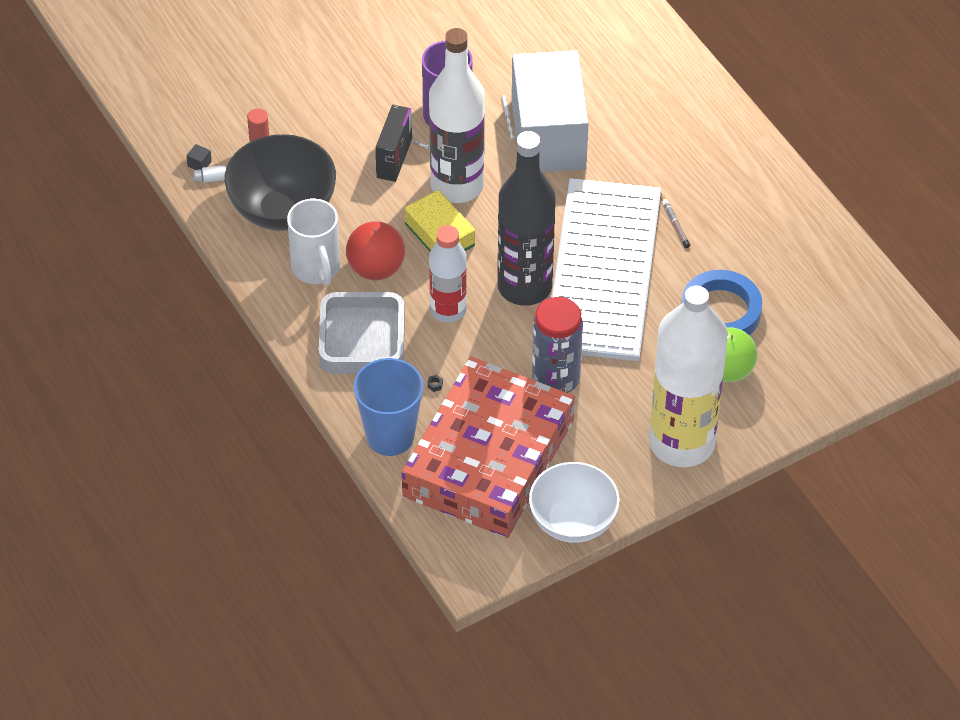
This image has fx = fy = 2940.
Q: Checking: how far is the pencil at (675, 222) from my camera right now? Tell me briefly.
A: The depth of the pencil at (675, 222) is 4.10 metres.
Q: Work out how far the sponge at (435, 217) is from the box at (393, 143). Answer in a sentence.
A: The actual distance between the sponge at (435, 217) and the box at (393, 143) is close to 0.13 metres.
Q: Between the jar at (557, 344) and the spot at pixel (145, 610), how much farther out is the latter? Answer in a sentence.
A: Along the optical axis, the spot at pixel (145, 610) is offset behind the jar at (557, 344) by 0.84 metres.
